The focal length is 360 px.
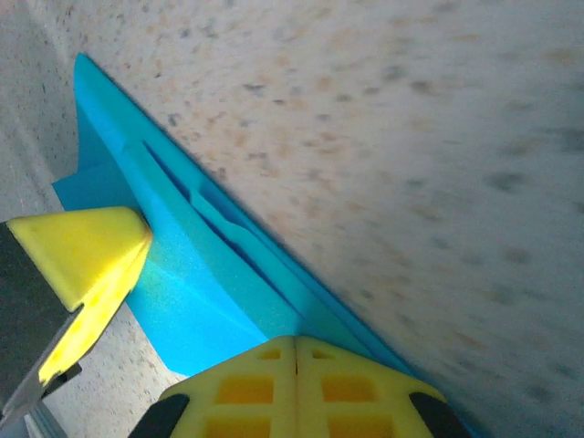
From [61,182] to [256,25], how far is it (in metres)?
0.153

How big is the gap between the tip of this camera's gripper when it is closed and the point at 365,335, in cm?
2.3

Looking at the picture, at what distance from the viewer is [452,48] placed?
0.186 ft

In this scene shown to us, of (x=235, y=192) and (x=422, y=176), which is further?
(x=235, y=192)

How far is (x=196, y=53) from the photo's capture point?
101 millimetres

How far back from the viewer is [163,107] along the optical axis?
0.386 feet

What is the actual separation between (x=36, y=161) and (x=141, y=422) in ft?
0.805

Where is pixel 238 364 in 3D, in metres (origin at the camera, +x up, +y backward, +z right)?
(-0.030, -0.075, -0.012)

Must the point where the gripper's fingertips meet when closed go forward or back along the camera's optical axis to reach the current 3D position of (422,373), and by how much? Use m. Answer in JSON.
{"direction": "back", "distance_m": 0.021}

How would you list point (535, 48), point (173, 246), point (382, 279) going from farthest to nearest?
point (173, 246) → point (382, 279) → point (535, 48)

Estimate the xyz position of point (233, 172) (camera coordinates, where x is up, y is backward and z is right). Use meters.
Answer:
(0.014, -0.100, -0.017)

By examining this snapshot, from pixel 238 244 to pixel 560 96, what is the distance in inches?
3.04

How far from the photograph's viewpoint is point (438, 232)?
0.064m

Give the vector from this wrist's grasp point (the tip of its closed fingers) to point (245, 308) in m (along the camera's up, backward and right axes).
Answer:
(0.010, -0.011, -0.015)

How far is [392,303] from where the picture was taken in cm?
7.3

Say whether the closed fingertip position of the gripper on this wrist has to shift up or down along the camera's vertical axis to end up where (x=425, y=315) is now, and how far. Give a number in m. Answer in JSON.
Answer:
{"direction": "up", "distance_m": 0.017}

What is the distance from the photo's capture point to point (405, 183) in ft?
0.218

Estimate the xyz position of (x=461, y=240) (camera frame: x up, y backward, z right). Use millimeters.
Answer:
(-3, -62, 29)

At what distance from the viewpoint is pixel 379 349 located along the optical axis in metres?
0.077

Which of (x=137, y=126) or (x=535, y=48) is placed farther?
(x=137, y=126)

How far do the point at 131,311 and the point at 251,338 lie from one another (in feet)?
0.298

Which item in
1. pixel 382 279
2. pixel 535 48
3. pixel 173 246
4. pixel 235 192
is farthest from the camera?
pixel 173 246

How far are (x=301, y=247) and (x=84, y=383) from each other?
10.45 inches

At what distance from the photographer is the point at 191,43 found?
0.101 m

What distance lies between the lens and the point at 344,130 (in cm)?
7.3

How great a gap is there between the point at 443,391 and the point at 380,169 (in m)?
0.045

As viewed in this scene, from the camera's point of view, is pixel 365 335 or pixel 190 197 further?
pixel 190 197
